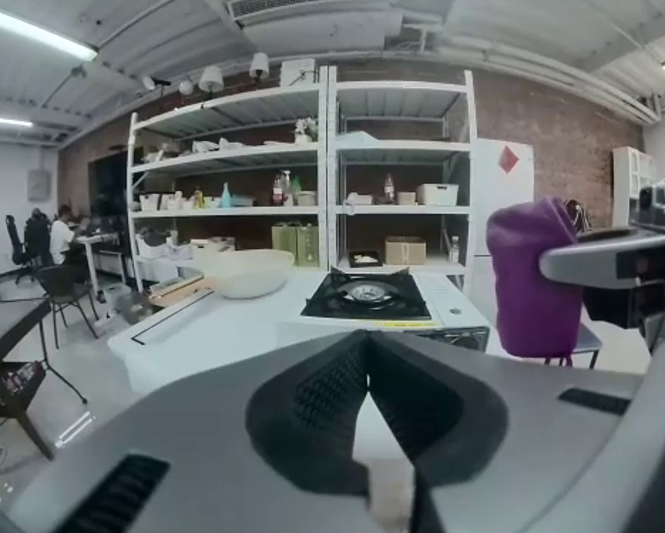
Between the cloth at [536, 281] and the portable stove at [366, 292], the one more in the foreground is the cloth.
The picture puts the spot at pixel [235, 177] at a depth of 2.07 meters.
The spot at pixel [373, 268] sits 1.44 meters from the camera.
The spot at pixel [187, 123] is at a depth of 1.60 meters.
Comparing the spot at pixel [390, 233] with the spot at pixel [410, 90], the nearer to the camera is the spot at pixel [410, 90].
From where the picture was taken, the spot at pixel [517, 116] is about 1.41 meters away.
The range from the camera to the spot at pixel [413, 53] is 1.30 meters.
